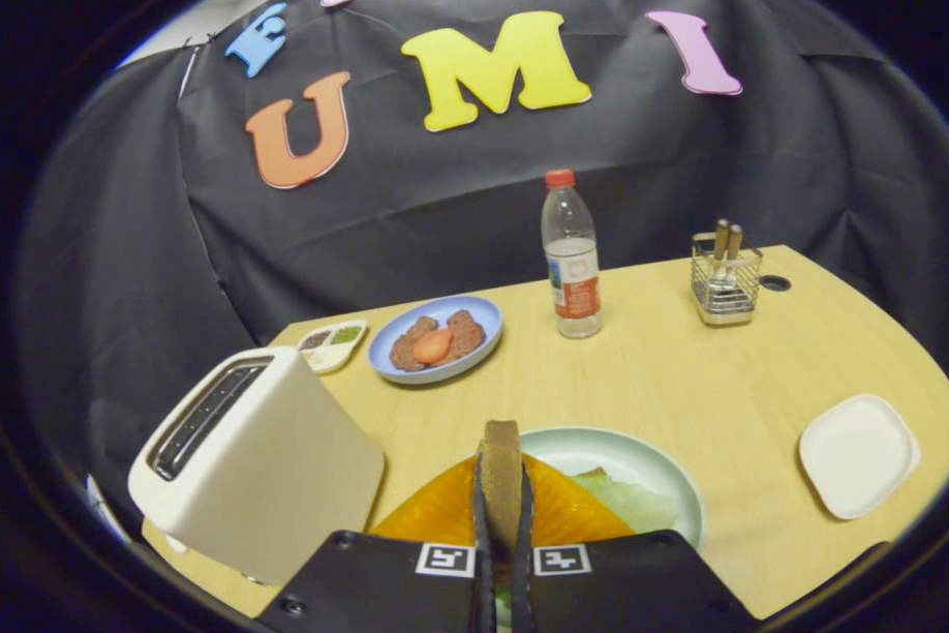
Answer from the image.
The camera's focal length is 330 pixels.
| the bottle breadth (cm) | 6.1 |
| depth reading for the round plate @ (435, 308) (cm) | 56.8 |
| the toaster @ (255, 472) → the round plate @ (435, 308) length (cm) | 45.3 |
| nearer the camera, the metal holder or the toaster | toaster |
